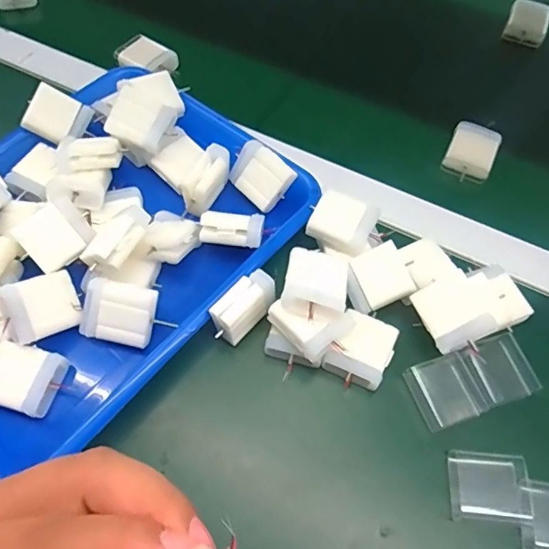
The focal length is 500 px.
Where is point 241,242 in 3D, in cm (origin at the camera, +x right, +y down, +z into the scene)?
(-2.5, -2.4, 37.8)

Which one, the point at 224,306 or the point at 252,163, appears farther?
the point at 252,163

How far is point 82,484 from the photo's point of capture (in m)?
0.170

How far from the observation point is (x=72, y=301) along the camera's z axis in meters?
0.358

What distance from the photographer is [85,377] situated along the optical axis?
35.8 centimetres

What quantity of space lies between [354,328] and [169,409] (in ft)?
0.463

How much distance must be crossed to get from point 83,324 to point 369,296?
0.684 ft

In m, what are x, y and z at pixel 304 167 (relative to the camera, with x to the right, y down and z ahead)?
(0.026, -0.090, 0.421)

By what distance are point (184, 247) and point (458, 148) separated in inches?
10.50

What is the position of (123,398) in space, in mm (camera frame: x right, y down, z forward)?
(-98, 80, 322)

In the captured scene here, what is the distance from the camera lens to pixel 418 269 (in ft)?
1.203

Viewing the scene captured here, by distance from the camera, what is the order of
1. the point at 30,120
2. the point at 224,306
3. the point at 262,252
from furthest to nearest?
the point at 30,120
the point at 262,252
the point at 224,306

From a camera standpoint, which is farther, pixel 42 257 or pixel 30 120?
pixel 30 120

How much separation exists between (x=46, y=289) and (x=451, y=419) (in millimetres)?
294

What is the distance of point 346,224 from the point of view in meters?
0.383

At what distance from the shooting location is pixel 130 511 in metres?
0.163

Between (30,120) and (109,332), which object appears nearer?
(109,332)

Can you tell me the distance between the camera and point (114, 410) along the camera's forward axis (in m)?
0.319

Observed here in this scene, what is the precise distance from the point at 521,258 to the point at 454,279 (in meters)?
0.090

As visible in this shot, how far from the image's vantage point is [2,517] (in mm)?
165

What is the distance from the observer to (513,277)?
1.287ft

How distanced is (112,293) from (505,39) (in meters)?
0.514

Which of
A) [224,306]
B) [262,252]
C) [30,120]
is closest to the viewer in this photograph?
[224,306]
